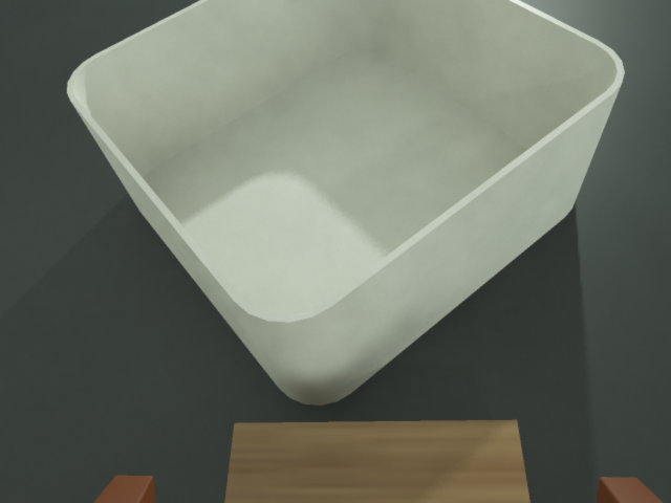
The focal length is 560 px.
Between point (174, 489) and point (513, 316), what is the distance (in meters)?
0.150

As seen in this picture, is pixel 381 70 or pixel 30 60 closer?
pixel 381 70

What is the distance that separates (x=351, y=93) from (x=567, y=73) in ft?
0.399

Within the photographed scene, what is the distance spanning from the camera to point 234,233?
0.271 metres

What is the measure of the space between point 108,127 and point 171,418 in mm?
137

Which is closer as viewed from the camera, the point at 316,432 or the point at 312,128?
the point at 316,432

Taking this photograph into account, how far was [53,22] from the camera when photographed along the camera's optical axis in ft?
1.297

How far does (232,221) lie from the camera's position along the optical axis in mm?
275

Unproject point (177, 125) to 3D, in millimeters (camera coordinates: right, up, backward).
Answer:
(-82, 66, -294)

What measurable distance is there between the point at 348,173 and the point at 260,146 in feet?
0.173

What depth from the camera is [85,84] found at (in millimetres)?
245

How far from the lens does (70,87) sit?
0.234 meters

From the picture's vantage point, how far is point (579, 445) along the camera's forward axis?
0.205 metres

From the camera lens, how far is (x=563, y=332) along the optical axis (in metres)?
0.230

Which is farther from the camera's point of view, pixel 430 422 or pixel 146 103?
pixel 146 103

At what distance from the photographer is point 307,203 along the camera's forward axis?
27.7 cm

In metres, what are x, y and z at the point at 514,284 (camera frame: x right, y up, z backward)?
(0.077, -0.014, -0.244)
